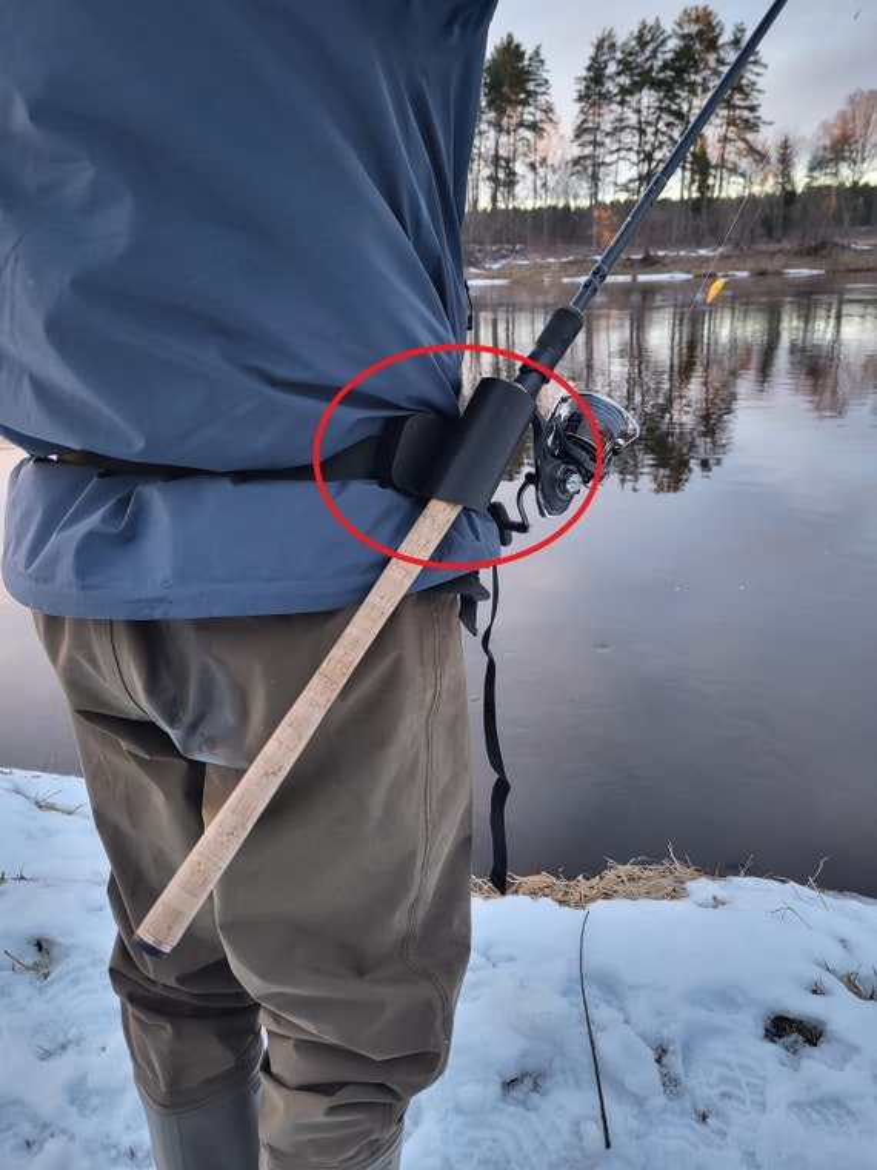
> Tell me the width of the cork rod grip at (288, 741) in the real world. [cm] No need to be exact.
2 cm.
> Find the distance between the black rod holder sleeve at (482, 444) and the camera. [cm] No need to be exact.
88 cm.
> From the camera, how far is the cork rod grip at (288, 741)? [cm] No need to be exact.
79 cm.
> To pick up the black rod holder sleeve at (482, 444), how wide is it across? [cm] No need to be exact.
5 cm.
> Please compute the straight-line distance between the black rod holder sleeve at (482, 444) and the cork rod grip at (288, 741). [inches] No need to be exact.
11 in.
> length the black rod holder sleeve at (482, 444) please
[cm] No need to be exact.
11 cm.
